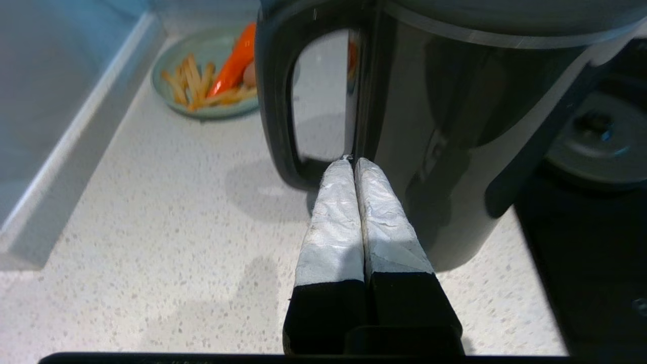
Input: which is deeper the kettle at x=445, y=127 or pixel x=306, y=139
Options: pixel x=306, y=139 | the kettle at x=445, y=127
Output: pixel x=306, y=139
